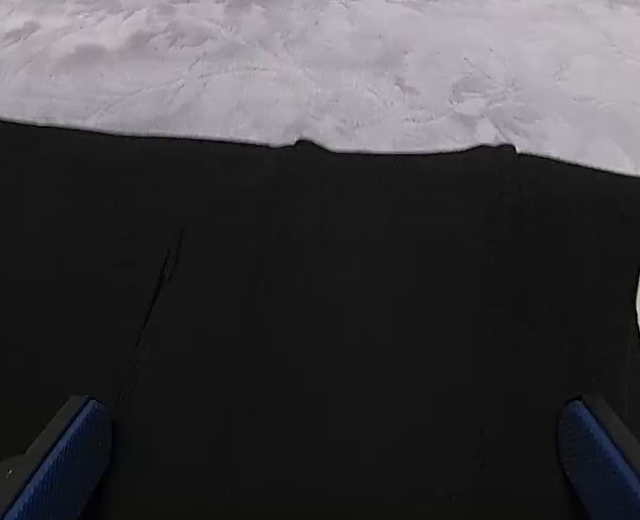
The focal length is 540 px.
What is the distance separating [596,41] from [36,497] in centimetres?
31.4

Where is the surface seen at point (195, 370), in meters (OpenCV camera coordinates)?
(-0.026, 0.023, 0.108)

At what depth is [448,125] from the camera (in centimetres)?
21.3

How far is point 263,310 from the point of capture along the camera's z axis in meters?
0.113

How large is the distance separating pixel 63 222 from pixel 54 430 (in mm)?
63

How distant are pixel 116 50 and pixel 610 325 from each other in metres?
0.252

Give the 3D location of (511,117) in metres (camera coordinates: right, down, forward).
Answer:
(0.083, -0.062, 0.217)

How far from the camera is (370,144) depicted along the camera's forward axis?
207mm

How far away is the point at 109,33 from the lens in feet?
0.840

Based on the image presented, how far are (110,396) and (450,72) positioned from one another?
20.0 cm

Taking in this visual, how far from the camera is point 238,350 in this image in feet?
0.358

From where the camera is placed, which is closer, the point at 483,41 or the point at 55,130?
the point at 55,130

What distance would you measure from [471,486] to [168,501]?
59 millimetres

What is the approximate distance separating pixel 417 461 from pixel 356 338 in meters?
0.028

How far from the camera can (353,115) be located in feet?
0.710

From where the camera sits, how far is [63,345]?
115 millimetres

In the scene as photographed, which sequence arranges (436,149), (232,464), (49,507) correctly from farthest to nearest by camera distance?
1. (436,149)
2. (232,464)
3. (49,507)

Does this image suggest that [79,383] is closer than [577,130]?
Yes

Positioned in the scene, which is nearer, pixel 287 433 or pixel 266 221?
pixel 287 433

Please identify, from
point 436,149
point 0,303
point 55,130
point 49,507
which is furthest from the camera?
point 436,149

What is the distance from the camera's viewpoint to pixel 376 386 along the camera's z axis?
104 mm

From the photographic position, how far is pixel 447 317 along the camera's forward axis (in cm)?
11.0

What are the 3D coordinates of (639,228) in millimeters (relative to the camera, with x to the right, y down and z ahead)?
(81, -8, 118)
